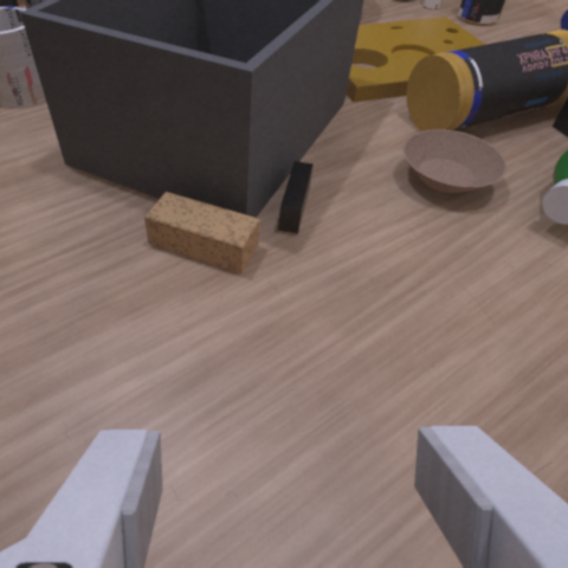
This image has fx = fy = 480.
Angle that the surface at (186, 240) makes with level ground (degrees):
90°
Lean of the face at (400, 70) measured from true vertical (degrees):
90°
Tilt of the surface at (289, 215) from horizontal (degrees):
90°
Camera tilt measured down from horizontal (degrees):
48°
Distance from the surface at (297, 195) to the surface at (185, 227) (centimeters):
8.9 cm
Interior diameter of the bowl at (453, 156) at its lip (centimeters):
7.9 cm
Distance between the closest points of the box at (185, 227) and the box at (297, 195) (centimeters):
2.2 cm
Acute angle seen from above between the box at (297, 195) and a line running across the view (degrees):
79°
